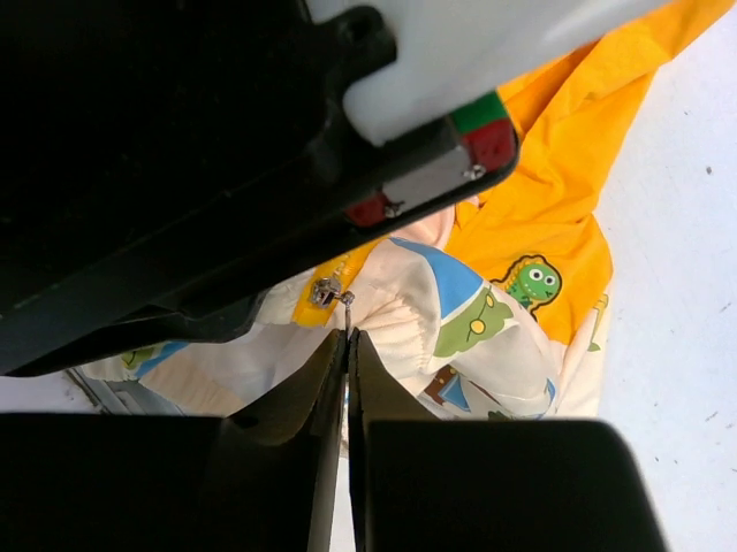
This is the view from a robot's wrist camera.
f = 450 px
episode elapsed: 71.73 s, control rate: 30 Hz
Compare the depth of point <639, 376> and the slider at <325, 286>; which is closer to the camera?
The slider at <325, 286>
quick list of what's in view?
Dark gripper fingers, other dark and white robot hardware, a metal zipper pull, and orange and patterned fabric on a pale surface.
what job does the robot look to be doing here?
pulling a zipper on a garment
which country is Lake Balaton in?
Lake Balaton is in Hungary.
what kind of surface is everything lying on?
a white, slightly marked surface
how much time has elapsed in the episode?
71.73 s
